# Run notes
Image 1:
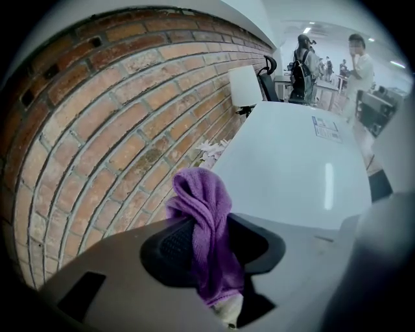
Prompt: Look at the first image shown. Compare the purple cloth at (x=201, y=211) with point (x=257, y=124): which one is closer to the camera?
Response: I'd say the purple cloth at (x=201, y=211).

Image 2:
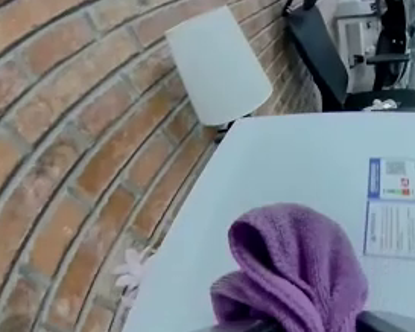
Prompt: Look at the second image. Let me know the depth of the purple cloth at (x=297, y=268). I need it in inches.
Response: Depth: 3.2 inches.

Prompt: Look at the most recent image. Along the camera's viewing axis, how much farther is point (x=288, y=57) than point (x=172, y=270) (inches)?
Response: Around 29.1 inches, I think.

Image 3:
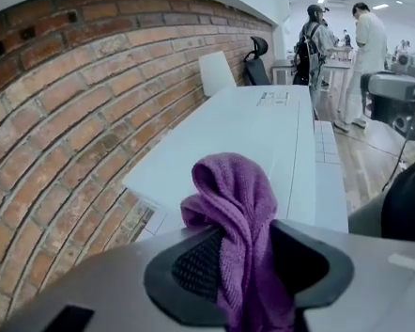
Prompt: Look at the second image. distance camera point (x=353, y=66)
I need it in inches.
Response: I'd say 89.3 inches.

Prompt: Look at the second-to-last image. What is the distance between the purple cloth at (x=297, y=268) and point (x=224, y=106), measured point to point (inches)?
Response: Estimated: 14.3 inches.

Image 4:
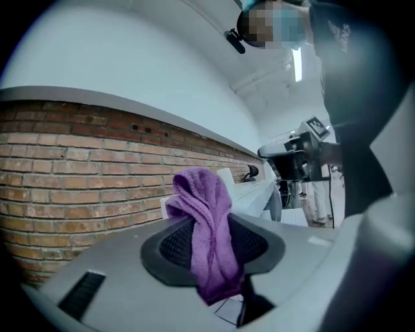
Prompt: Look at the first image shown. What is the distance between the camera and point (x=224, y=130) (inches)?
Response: About 20.3 inches.

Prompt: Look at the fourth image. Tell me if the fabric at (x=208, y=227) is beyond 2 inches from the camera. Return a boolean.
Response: True

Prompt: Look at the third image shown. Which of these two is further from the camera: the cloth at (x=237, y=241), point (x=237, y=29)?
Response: Point (x=237, y=29), it's more distant.

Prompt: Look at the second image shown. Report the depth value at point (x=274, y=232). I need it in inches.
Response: I'd estimate 3.5 inches.

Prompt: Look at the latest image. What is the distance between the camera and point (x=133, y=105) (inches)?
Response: The depth is 13.8 inches.

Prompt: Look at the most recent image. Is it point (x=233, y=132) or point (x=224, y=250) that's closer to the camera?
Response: Point (x=224, y=250) is nearer.

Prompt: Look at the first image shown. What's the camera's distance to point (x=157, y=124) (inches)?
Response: 9.9 inches, roughly.

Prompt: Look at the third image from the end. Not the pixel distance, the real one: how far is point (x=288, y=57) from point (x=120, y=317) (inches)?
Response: That's roughly 40.6 inches.

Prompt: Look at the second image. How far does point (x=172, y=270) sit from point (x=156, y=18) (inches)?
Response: That's roughly 17.7 inches.

